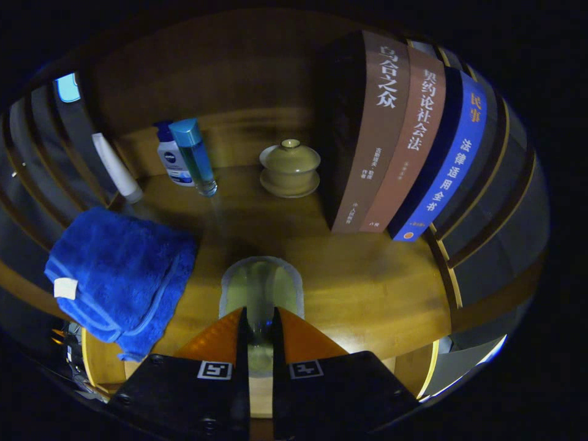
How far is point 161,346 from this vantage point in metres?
0.138

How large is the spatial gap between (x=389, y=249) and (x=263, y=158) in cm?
22.1

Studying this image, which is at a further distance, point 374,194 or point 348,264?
point 348,264

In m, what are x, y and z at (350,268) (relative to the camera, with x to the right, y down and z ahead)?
(0.067, 0.063, 0.223)

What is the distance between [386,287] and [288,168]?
20.6 centimetres

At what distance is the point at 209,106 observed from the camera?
239 mm

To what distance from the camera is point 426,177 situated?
164mm

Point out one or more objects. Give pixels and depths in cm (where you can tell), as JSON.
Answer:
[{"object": "wooden back panel", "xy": [233, 86], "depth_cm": 21.7}, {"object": "wooden countertop", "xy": [366, 294], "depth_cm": 20.2}, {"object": "saucer", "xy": [290, 191], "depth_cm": 27.8}, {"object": "small pale green packet", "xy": [288, 286]}, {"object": "blue cap", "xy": [185, 131], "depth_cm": 19.5}, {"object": "leaning white tube", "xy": [116, 166], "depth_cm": 21.7}]

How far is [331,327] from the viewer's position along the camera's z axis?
0.177 meters

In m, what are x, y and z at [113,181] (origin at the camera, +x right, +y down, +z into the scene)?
(-0.328, -0.090, 0.251)

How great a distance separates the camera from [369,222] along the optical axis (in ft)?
0.772

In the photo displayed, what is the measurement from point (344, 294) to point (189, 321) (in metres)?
0.172

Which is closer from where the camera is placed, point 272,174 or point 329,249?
point 329,249

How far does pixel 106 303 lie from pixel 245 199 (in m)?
0.244

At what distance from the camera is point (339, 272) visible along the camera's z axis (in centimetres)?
21.9

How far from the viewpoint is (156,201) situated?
11.13 inches

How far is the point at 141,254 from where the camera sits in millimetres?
154

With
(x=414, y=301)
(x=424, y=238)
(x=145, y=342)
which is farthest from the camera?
(x=424, y=238)
